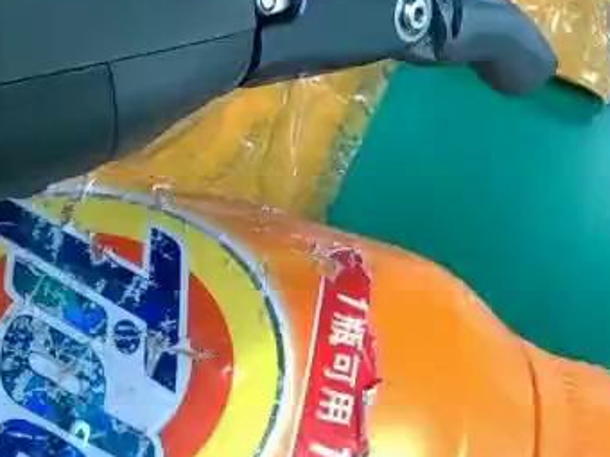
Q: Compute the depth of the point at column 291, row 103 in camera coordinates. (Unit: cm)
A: about 27.0 centimetres
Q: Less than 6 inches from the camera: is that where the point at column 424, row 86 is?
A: no
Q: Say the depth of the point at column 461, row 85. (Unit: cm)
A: about 30.9 centimetres
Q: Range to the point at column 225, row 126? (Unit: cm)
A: about 25.1 centimetres
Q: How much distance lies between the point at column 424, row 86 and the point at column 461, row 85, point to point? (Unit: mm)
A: about 18 millimetres
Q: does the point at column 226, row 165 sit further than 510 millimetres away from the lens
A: no
